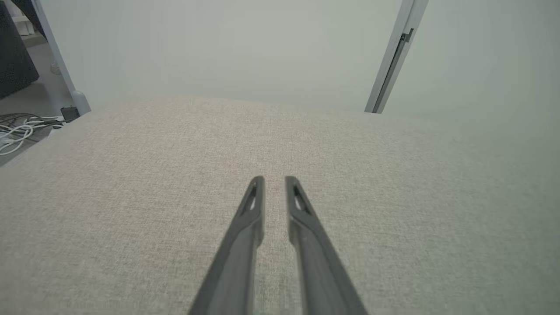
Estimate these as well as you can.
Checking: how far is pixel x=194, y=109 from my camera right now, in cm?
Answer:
About 36.2 cm
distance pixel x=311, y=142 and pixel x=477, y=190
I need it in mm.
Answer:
About 203 mm
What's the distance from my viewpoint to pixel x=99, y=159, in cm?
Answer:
About 23.6 cm
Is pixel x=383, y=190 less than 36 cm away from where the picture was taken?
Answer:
Yes
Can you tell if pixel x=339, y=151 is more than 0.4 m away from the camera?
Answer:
No
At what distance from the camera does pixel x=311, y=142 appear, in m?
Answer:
About 0.292 m
